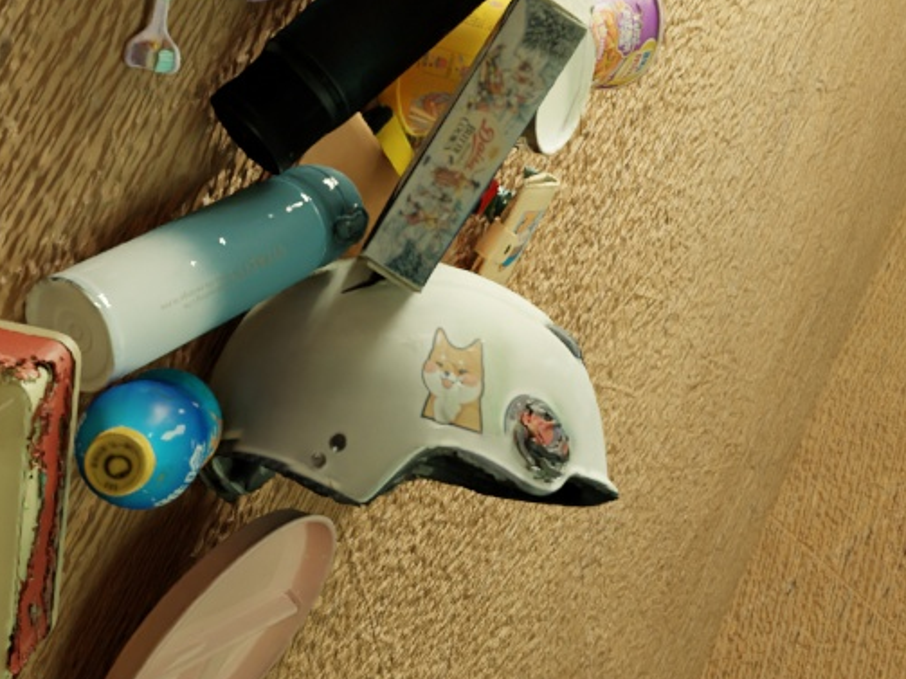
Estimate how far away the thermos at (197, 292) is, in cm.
91.1
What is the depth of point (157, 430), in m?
0.822
